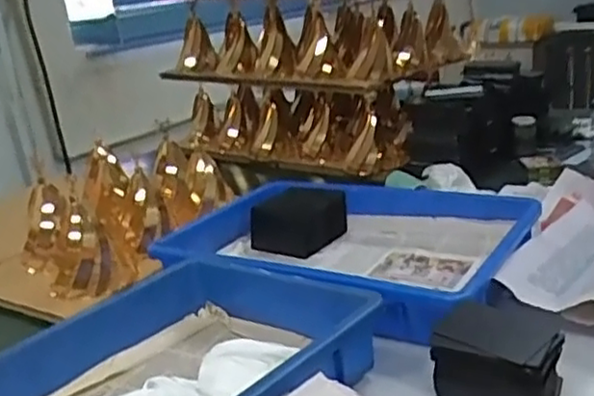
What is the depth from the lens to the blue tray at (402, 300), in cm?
74.9
